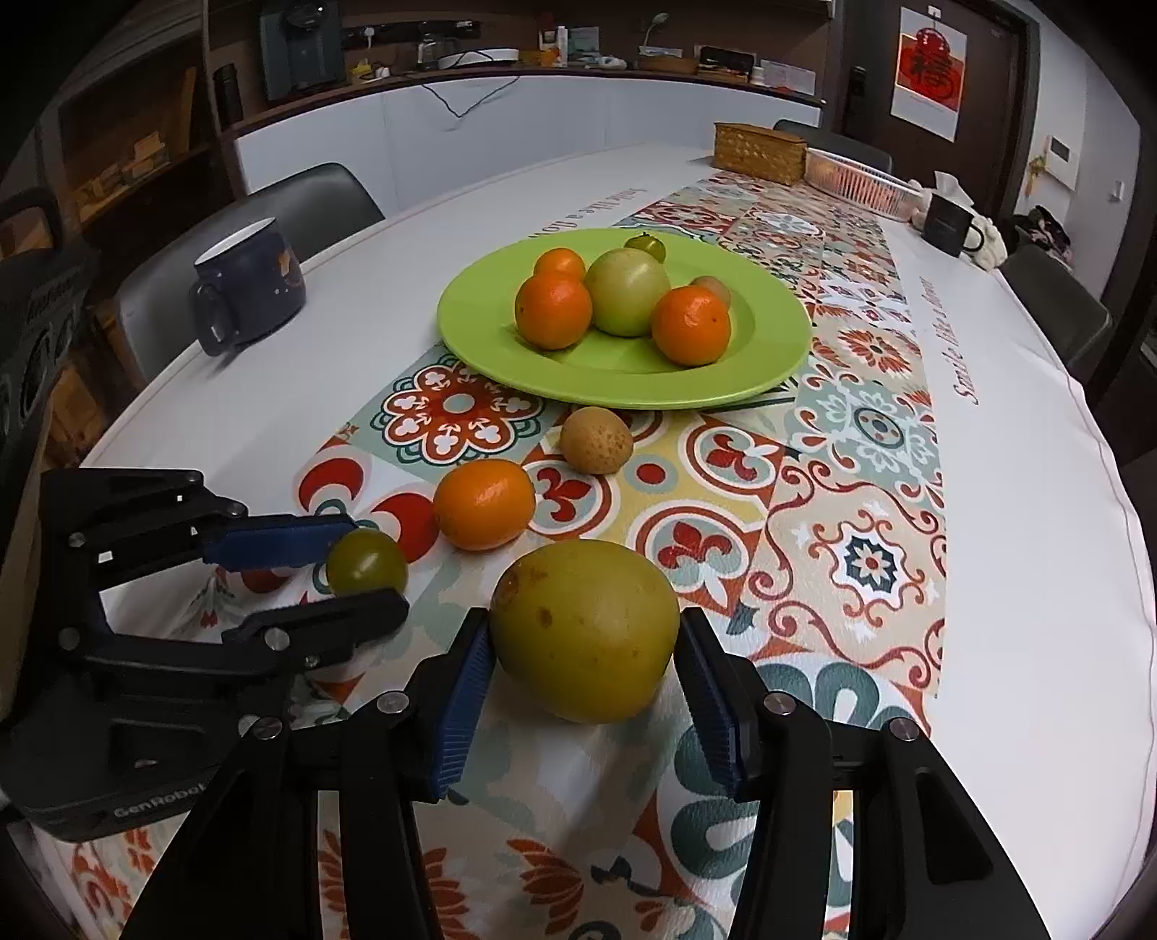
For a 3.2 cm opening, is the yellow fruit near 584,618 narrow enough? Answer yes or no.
No
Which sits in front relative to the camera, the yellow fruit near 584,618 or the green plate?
yellow fruit
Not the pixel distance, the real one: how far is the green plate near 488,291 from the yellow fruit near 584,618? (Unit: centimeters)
23.2
